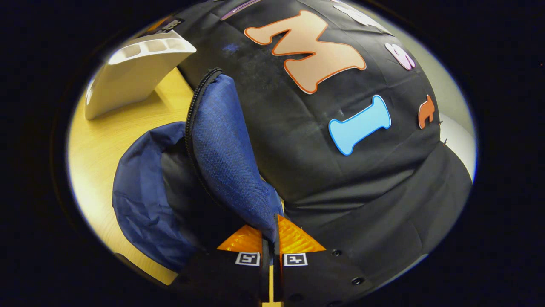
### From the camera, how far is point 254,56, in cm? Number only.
33.2

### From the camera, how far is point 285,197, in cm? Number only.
58.8

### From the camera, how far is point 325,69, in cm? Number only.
32.9

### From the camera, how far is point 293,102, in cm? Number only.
40.4

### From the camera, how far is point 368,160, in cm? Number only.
48.0

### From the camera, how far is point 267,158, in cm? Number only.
50.4

